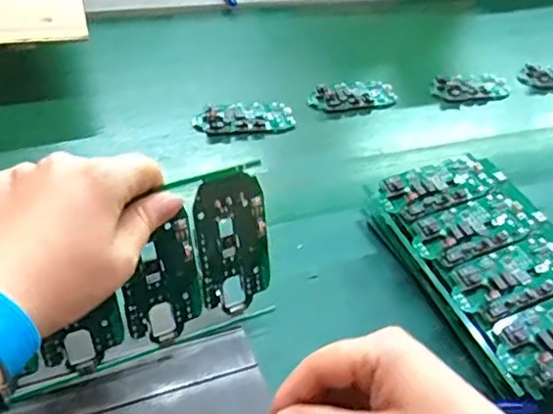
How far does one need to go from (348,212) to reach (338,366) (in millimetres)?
216

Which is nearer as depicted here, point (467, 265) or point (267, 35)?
point (467, 265)

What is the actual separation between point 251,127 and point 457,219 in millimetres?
216

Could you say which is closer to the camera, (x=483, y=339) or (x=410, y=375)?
(x=410, y=375)

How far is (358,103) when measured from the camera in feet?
2.036

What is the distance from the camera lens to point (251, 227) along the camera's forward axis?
36.4 cm

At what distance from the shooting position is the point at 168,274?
0.351m

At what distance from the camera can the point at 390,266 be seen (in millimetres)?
459

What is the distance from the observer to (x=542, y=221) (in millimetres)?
451

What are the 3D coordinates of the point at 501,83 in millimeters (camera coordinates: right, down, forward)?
(259, -142, 675)

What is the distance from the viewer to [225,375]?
14.42 inches

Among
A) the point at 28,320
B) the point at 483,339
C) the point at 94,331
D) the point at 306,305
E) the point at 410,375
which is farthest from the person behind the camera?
the point at 306,305

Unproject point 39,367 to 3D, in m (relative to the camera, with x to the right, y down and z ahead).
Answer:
(-0.134, 0.091, 0.338)

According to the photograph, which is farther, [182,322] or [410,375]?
[182,322]

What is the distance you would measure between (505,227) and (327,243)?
13.6 cm

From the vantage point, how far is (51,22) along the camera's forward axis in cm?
53.7

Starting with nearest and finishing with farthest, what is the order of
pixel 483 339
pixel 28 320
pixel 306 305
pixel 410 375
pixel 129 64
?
pixel 28 320 → pixel 410 375 → pixel 483 339 → pixel 306 305 → pixel 129 64

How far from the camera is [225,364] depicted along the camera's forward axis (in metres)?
0.371

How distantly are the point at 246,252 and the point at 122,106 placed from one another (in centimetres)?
28.5

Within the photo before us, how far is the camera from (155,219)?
1.039 ft

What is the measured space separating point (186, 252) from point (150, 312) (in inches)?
1.70

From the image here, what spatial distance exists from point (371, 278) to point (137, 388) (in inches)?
7.59

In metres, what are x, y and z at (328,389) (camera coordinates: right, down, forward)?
(0.026, 0.090, 0.296)
